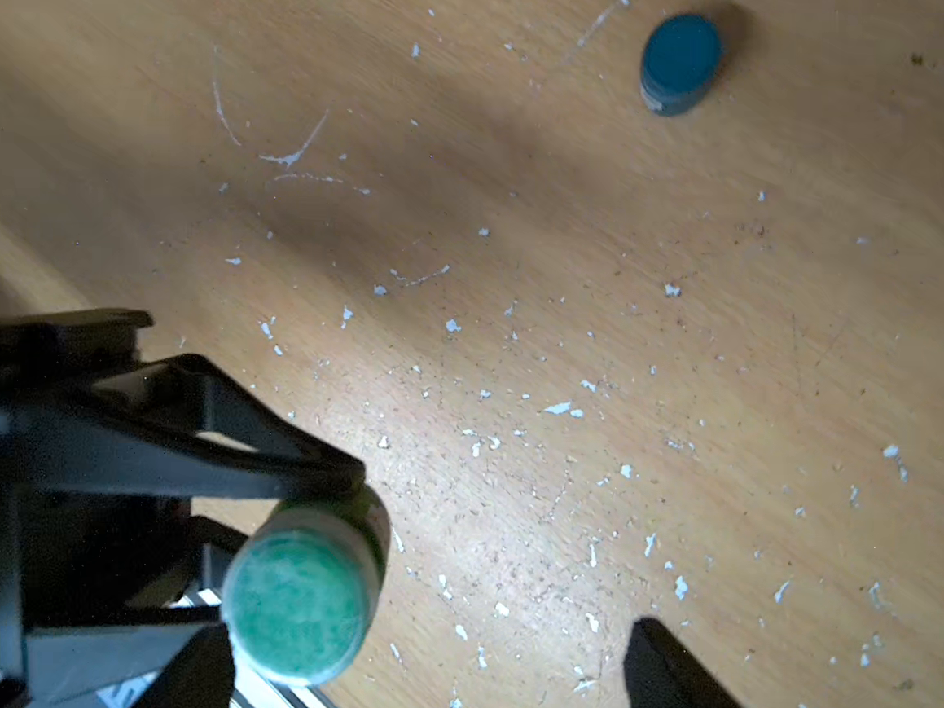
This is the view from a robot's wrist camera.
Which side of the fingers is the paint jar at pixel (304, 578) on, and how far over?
2.4 centimetres left, approximately.
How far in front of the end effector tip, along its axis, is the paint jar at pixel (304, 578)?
Approximately 1.9 centimetres.
